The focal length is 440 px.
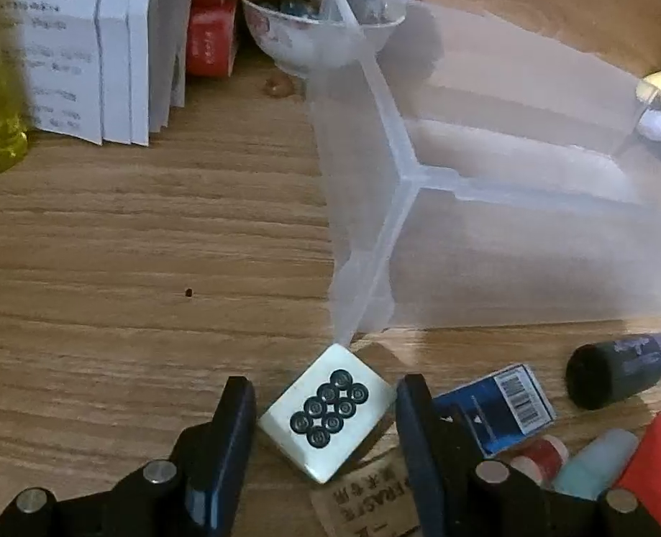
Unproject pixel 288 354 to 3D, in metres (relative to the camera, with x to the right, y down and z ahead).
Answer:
(-0.014, 0.030, 0.150)

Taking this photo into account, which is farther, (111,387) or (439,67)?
(439,67)

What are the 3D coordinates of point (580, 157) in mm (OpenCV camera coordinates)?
(186, -84, 285)

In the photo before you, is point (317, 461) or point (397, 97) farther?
point (397, 97)

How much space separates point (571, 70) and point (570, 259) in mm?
179

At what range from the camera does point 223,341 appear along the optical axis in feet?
0.48

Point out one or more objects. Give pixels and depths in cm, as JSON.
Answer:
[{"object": "mahjong tile", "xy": [325, 421], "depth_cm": 12.4}]

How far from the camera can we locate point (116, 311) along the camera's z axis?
0.15 meters

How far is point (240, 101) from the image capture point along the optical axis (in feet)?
0.80

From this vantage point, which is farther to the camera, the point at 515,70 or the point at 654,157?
the point at 654,157

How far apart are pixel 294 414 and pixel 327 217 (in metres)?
0.10

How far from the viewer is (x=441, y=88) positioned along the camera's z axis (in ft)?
0.81

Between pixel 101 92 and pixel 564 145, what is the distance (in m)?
0.30

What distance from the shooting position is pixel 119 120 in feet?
0.62

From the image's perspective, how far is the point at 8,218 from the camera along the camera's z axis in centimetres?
16.2

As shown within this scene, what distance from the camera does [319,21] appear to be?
0.671 ft

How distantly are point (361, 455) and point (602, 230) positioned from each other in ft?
0.34

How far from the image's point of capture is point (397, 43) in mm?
221
